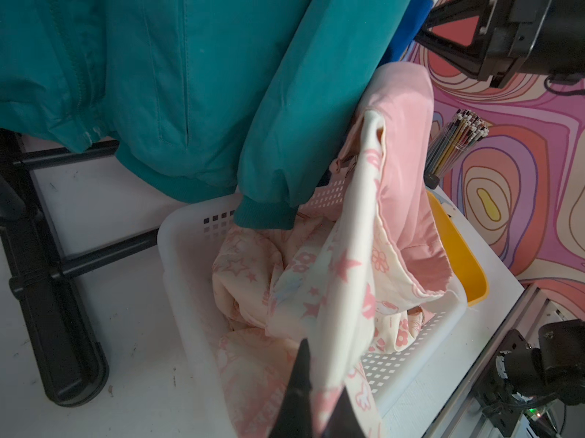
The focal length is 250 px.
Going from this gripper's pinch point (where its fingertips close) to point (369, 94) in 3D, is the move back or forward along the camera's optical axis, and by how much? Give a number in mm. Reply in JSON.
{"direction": "forward", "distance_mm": 43}

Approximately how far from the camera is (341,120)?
152 mm

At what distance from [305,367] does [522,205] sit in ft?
2.480

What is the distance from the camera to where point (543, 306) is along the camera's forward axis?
546 millimetres

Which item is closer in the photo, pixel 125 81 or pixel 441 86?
pixel 125 81

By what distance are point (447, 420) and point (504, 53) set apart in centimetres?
43.5

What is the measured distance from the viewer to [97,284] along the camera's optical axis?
1.001 ft

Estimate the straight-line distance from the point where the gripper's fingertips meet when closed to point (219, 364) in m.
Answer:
0.147

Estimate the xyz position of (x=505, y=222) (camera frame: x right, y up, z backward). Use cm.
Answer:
(56.6, -0.9, -60.6)

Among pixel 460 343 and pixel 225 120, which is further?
pixel 460 343

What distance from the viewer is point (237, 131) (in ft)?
0.681

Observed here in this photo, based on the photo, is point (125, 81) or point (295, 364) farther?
point (125, 81)

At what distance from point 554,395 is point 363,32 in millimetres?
515

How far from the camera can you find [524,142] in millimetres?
540

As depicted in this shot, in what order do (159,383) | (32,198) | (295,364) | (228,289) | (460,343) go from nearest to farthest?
(295,364) < (228,289) < (159,383) < (32,198) < (460,343)

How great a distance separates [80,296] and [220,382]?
20.1 cm

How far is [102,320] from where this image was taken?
0.948ft

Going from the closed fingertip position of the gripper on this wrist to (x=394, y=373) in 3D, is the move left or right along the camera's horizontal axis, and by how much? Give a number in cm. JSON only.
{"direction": "right", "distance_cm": 9.9}

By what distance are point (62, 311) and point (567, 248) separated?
2.936 feet

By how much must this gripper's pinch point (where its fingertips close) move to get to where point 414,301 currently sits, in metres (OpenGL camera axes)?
(0.075, -0.003, -0.064)

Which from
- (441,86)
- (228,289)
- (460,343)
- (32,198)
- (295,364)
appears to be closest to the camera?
(295,364)

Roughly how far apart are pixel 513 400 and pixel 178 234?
552 mm

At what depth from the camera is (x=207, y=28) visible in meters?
0.150

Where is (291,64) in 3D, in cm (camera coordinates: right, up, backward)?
(0.0, 8.4, -14.1)

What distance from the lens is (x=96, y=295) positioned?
299mm

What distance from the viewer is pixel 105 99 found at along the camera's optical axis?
0.236 metres

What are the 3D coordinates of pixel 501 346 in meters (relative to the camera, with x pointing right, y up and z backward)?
(0.395, -0.226, -0.434)
